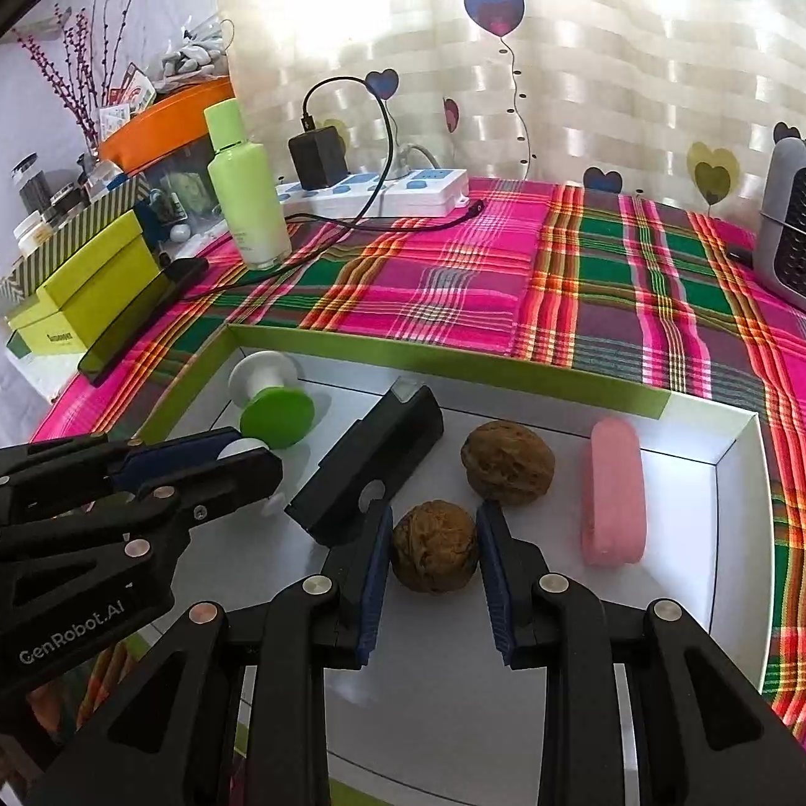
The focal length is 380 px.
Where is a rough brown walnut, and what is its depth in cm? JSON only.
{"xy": [510, 465], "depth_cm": 11.5}
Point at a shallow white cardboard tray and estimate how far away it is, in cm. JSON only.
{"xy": [434, 723], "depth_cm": 8.9}
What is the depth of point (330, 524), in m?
0.115
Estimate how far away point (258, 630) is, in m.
0.066
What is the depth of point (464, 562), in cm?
10.4
